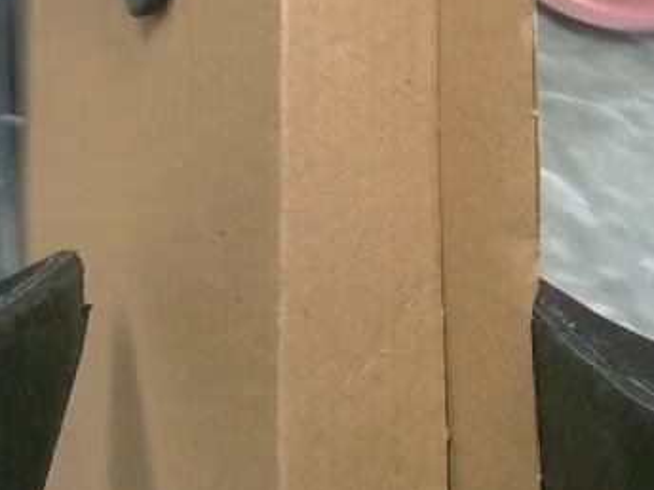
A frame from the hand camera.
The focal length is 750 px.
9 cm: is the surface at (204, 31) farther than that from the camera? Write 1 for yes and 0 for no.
1
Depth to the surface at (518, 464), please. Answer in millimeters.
121 mm
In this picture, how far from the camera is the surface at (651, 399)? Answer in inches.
3.2 in
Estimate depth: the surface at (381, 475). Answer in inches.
4.9 in
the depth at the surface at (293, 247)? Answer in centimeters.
11.8 cm
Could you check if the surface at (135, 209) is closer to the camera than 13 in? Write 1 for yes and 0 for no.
1
